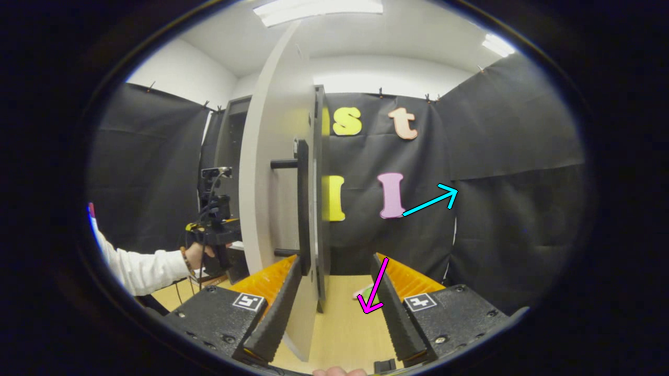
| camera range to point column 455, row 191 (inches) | 33.1 |
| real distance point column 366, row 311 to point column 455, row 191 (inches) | 35.2 |
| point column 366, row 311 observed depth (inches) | 20.3 |
